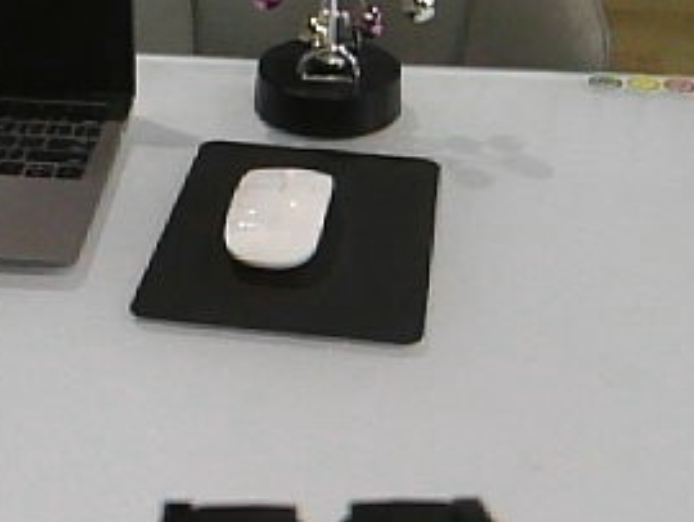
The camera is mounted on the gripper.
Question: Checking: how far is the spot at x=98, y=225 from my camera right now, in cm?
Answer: Roughly 77.4 centimetres.

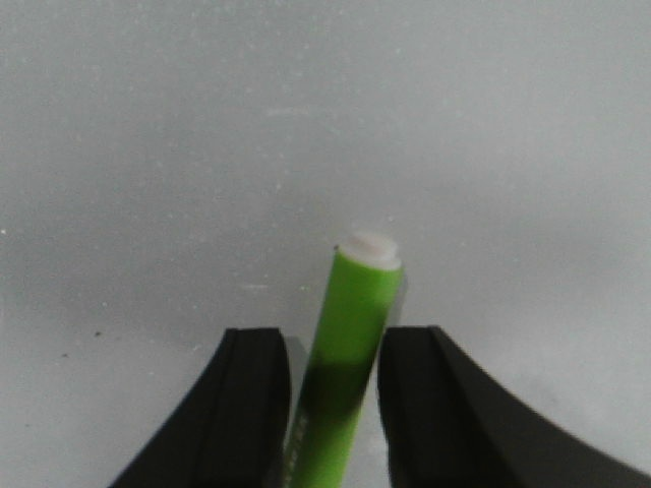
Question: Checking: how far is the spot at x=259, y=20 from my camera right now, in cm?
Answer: Roughly 11.4 centimetres.

